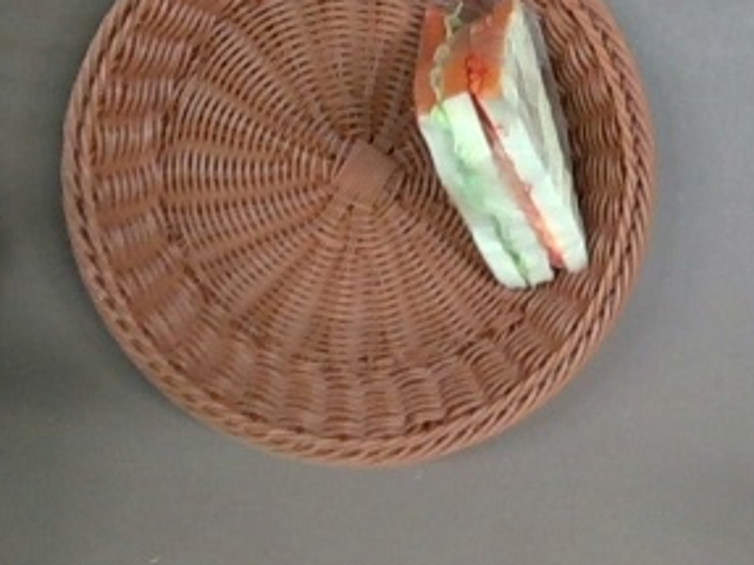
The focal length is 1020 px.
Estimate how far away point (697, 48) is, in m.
0.56
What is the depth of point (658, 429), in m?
0.59
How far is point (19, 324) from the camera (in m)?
0.55
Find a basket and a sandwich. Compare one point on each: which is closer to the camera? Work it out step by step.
Basket: pixel (277, 258), depth ~ 54.5 cm
Sandwich: pixel (487, 106), depth ~ 42.5 cm
Depths: 42.5 < 54.5
Closer: sandwich
